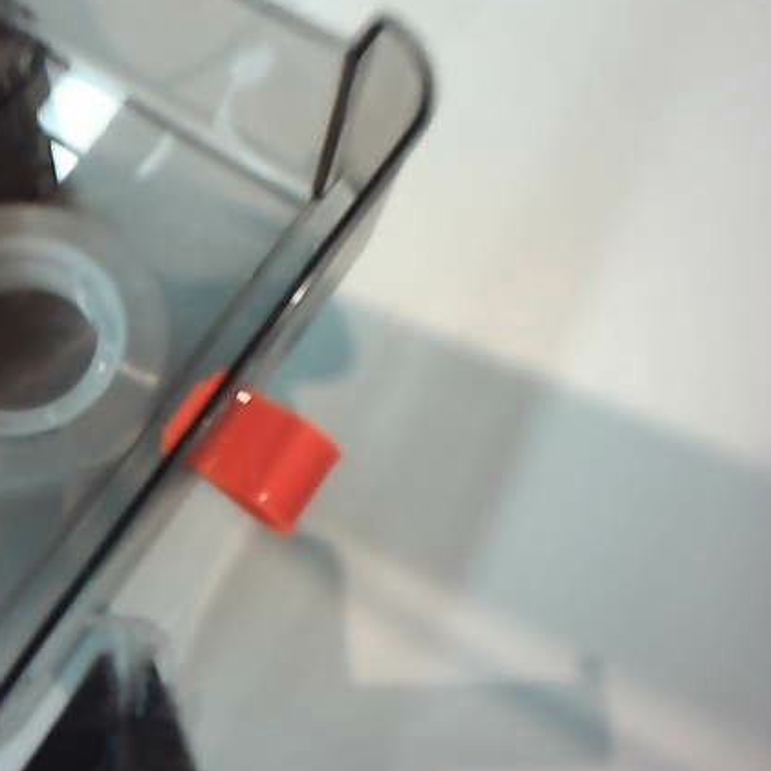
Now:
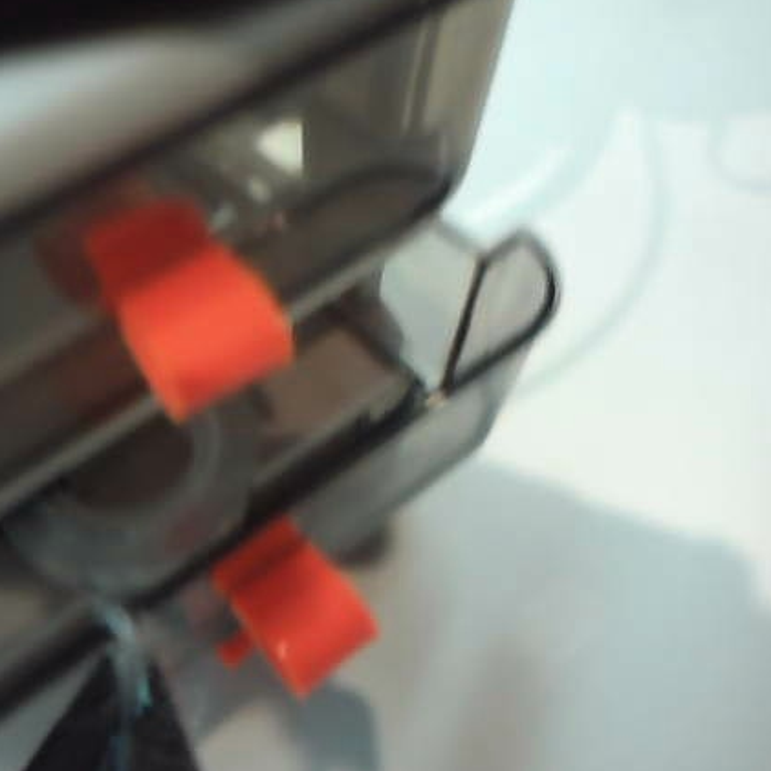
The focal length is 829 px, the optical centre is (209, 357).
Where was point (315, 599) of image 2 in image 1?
moved
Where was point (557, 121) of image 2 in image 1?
out of view
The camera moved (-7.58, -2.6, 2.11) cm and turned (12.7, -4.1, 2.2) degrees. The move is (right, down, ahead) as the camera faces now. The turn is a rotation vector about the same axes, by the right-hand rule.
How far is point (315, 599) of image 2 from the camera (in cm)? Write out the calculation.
Same point in image 1: it moved, so can't triangulate
Depth ≈ 13.5 cm
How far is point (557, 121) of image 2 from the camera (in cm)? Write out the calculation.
Same point in image 1: out of view, so can't triangulate
Depth ≈ 30.0 cm
